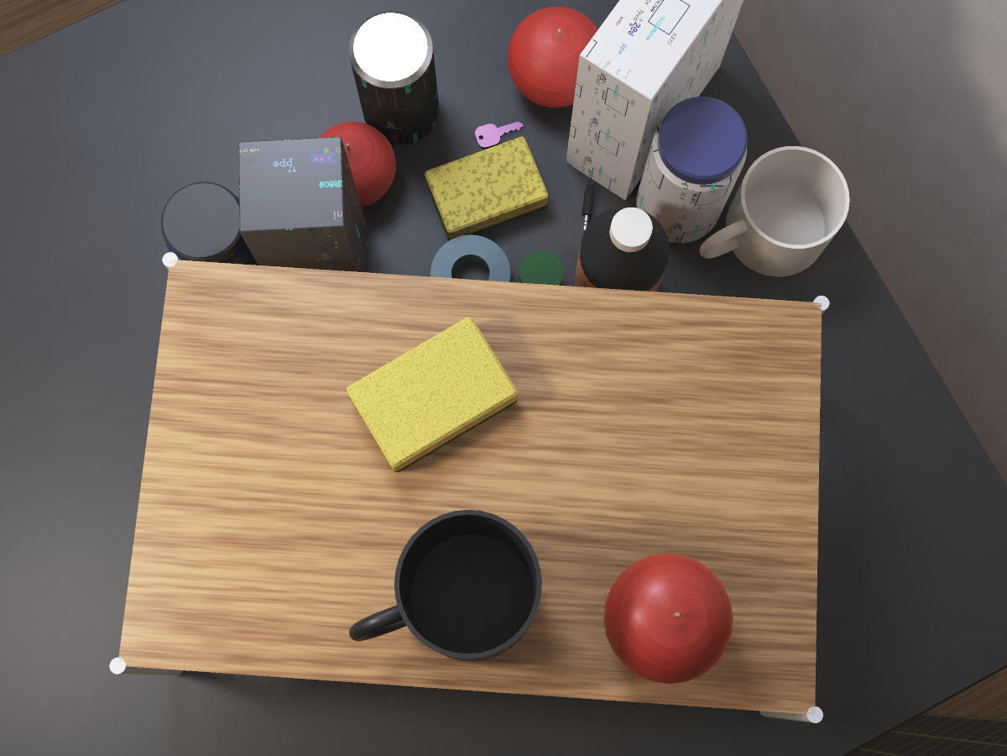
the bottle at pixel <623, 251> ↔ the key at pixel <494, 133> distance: 9.1 inches
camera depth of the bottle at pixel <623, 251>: 38.9 inches
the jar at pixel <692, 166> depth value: 39.4 inches
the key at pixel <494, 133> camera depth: 45.8 inches
